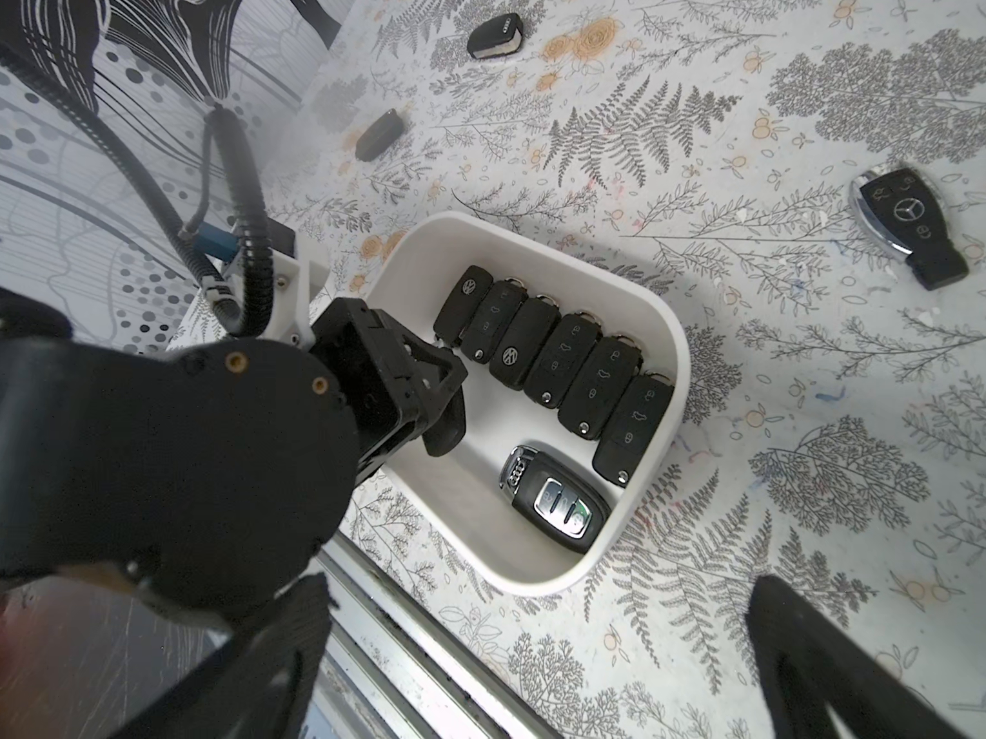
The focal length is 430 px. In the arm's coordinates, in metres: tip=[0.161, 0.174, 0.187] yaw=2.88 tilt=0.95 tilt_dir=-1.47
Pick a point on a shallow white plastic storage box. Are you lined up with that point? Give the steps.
Shallow white plastic storage box: pixel (471, 502)
Where the gripper would land if lowered straight down: (680, 572)
Error right in the image ≈ -0.124 m
Error up in the image ≈ 0.036 m
Image right, in the arm's axes = (cos(yaw), sin(yaw)) = (cos(2.88), sin(2.88)) = (-0.966, 0.259)
Image up, in the arm's axes = (-sin(yaw), cos(yaw)) = (-0.259, -0.966)
Move = error right × image right + error up × image up = -0.124 × (-0.966, 0.259) + 0.036 × (-0.259, -0.966) = (0.110, -0.067) m
Goal = tip + move = (0.161, 0.174) + (0.110, -0.067) = (0.271, 0.107) m
Distance to move = √(0.110² + (-0.067)²) = 0.129 m
Lined up (within 0.02 m)? 0.129 ≥ 0.02, so no
